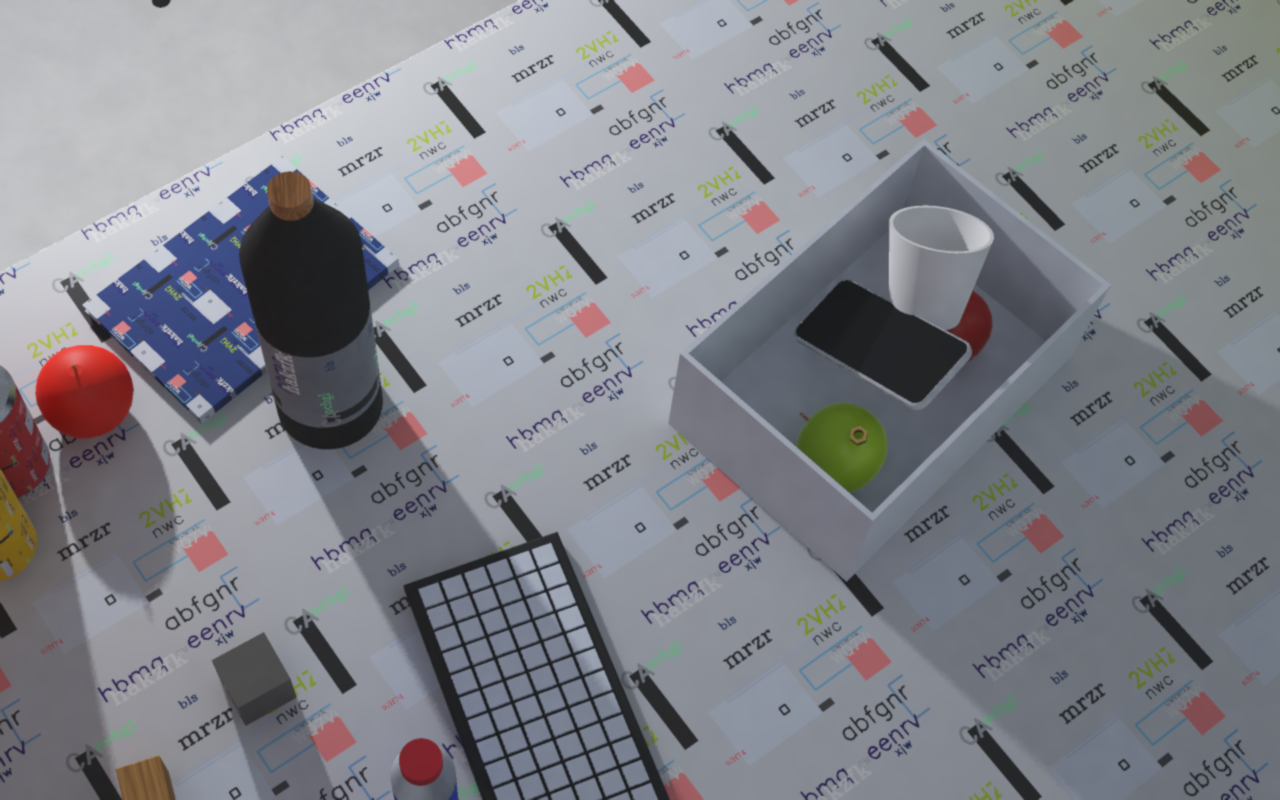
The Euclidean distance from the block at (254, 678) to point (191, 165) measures 1.40 m.
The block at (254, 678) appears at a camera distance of 1.33 m.
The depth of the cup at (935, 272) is 1.41 m.
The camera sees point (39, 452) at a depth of 1.42 m.
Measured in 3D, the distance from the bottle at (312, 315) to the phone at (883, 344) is 0.46 m.
